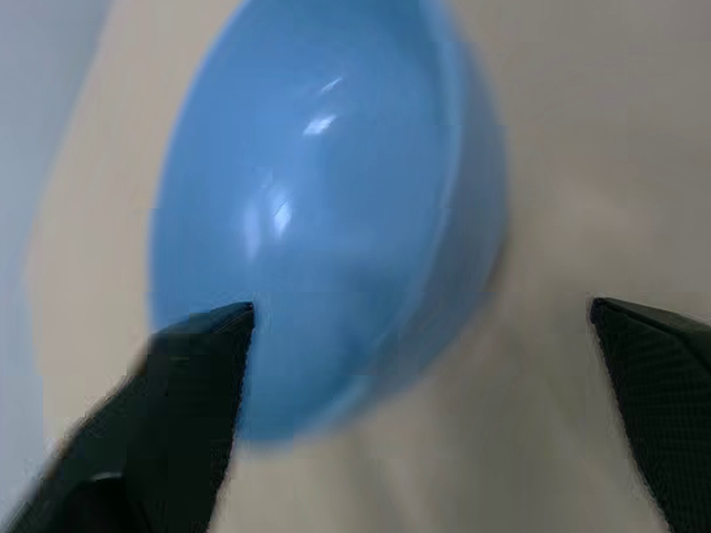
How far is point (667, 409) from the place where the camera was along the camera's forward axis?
2.98 inches

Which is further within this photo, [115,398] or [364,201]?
[364,201]

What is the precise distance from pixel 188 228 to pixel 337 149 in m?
0.067

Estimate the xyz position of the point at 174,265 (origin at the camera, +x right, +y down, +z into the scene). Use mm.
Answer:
(-69, 0, 200)

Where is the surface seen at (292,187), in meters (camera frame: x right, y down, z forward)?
(-0.026, -0.033, 0.219)

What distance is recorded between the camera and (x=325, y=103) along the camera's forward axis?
0.212 meters

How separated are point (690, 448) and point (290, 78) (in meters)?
0.187

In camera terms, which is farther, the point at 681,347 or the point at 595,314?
the point at 595,314

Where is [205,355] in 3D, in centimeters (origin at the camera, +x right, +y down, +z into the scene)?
(-2.2, 1.3, 7.8)

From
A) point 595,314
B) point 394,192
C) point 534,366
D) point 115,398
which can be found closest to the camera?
point 115,398

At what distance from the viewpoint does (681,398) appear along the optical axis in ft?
0.235

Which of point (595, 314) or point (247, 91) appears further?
point (247, 91)

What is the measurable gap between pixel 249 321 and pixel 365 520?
0.116m

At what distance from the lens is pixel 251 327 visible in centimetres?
10.5

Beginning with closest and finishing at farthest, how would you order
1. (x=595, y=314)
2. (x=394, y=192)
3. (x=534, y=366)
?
(x=595, y=314), (x=534, y=366), (x=394, y=192)

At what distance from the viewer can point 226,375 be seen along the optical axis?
8.7 cm

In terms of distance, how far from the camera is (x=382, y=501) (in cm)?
17.7

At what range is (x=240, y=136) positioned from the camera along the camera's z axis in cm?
21.5

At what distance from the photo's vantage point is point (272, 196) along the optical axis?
219 mm

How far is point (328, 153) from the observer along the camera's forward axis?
21.5cm

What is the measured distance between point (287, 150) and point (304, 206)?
0.025m

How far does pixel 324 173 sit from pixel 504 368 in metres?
0.112

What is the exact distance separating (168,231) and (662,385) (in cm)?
17.6
